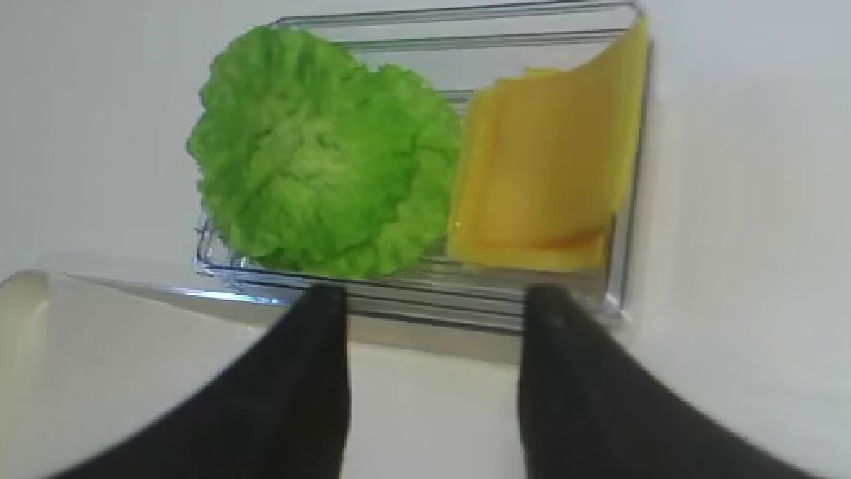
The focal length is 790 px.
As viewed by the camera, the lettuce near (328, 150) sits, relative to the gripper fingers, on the left.
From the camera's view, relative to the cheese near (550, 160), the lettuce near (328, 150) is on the left.
